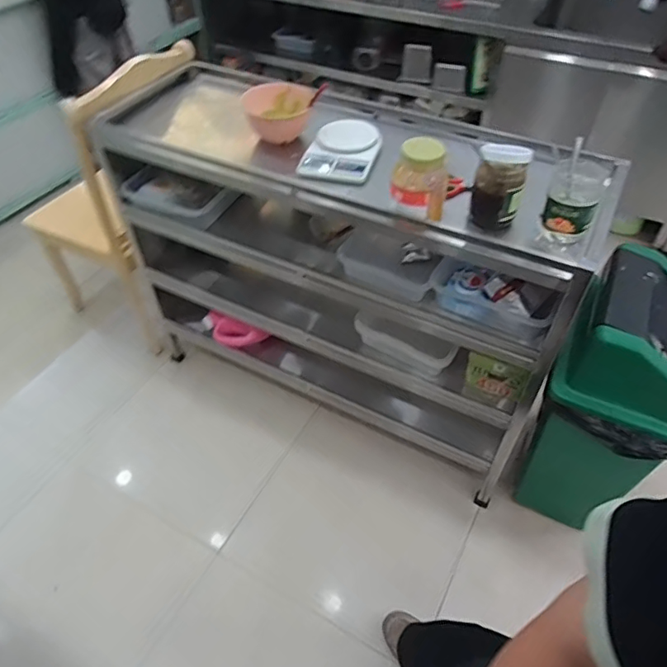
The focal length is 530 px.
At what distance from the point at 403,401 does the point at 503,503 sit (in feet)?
1.368

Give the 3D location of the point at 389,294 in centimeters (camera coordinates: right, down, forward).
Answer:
(12.8, -9.0, 120.7)

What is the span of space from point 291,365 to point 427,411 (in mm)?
455

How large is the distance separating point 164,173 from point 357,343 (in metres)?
0.701

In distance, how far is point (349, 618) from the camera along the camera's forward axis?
4.474ft

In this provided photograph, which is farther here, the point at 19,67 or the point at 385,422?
the point at 19,67

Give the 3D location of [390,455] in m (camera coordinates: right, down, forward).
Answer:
(0.177, 0.380, 1.647)

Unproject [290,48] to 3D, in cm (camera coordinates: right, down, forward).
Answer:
(-21.2, -139.6, 258.0)

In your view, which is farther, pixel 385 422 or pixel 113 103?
pixel 385 422

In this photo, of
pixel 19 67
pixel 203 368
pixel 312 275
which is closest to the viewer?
pixel 312 275

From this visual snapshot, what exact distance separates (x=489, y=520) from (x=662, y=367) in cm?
71.3

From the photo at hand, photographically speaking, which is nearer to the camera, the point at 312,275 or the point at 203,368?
the point at 312,275

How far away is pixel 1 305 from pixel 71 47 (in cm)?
114.5

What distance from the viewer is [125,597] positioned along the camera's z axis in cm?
143.7

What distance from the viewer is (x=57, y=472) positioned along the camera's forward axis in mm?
1561

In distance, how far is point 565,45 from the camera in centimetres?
194.8

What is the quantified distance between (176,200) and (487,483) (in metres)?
1.176

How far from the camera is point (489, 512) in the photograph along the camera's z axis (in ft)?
5.059

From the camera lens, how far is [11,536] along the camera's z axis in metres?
1.474

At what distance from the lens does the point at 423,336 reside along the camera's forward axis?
1.219m

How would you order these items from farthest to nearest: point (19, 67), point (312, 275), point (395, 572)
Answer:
point (19, 67)
point (395, 572)
point (312, 275)

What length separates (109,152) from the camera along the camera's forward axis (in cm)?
131.7

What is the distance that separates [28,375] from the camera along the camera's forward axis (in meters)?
2.015
